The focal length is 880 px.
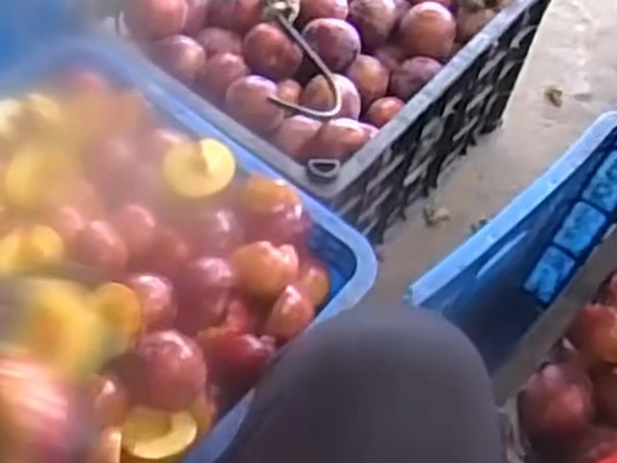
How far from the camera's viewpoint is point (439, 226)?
113.5 cm

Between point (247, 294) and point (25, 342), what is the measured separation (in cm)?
28.7

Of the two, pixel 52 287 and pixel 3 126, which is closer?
pixel 52 287

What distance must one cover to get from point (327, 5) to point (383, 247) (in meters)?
0.317

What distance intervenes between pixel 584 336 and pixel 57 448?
402mm

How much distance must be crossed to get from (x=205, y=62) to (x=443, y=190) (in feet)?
1.375

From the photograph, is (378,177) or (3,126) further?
(378,177)

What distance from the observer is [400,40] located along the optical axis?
0.964 m

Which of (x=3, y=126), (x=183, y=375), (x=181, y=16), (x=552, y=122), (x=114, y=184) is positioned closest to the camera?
(x=183, y=375)

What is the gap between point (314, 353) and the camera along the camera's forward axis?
1.580 feet

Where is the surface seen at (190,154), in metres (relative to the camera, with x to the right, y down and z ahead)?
(-0.092, -0.060, 0.681)

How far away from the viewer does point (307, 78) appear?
89.5cm

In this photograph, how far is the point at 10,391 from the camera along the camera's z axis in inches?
13.47

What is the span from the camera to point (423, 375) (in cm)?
48.0

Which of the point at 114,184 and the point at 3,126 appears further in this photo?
the point at 3,126

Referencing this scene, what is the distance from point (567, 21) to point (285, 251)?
0.864m

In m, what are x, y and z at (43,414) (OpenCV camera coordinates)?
(-0.105, 0.073, 0.348)

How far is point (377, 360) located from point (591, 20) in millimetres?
1055

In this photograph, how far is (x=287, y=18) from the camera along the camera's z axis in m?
0.884

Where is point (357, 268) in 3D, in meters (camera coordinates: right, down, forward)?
(0.039, 0.029, 0.699)

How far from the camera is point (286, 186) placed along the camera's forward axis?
0.711 m

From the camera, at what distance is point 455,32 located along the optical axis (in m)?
0.988

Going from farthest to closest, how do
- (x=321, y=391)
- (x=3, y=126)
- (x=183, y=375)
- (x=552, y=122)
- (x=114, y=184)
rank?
1. (x=552, y=122)
2. (x=3, y=126)
3. (x=114, y=184)
4. (x=183, y=375)
5. (x=321, y=391)
